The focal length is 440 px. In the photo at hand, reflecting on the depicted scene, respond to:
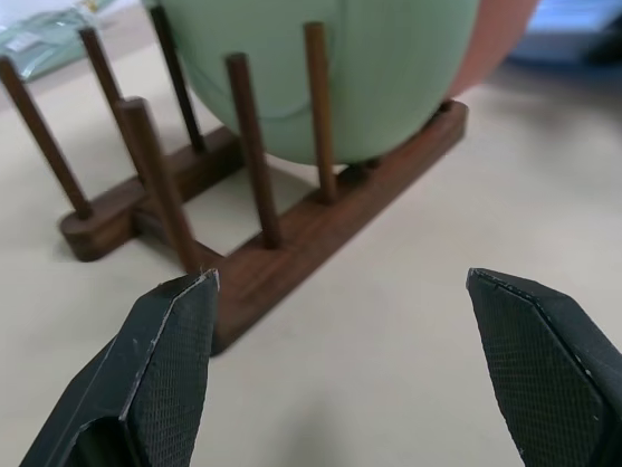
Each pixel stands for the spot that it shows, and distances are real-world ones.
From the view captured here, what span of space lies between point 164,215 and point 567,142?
21.9cm

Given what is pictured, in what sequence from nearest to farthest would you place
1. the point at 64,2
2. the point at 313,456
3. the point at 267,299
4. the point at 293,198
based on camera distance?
the point at 313,456, the point at 267,299, the point at 293,198, the point at 64,2

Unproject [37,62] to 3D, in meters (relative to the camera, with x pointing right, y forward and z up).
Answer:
(-0.288, 0.466, 0.181)

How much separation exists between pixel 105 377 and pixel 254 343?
0.11m

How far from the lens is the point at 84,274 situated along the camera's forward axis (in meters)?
0.21

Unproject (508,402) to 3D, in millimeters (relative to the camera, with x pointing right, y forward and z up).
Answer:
(38, 84, -32)

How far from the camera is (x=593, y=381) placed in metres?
0.06

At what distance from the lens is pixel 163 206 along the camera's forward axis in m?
0.15

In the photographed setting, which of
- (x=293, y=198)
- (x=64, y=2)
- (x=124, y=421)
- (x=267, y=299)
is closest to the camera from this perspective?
(x=124, y=421)

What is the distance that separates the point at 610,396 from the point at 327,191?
0.16 m

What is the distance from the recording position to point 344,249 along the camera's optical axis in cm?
20.6

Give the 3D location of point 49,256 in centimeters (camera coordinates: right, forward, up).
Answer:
(-13.3, 22.3, -1.2)

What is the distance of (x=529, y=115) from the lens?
278 millimetres

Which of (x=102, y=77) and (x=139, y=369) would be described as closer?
(x=139, y=369)

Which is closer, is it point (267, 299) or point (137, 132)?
point (137, 132)

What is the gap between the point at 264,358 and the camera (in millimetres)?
162

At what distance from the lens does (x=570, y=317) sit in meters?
0.07

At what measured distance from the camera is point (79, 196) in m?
0.21

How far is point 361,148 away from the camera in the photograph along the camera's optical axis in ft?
0.69

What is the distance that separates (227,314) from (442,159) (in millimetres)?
157

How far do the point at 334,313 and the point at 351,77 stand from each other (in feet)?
0.31

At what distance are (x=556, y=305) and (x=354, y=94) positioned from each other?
5.20 inches

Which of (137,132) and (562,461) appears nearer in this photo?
(562,461)
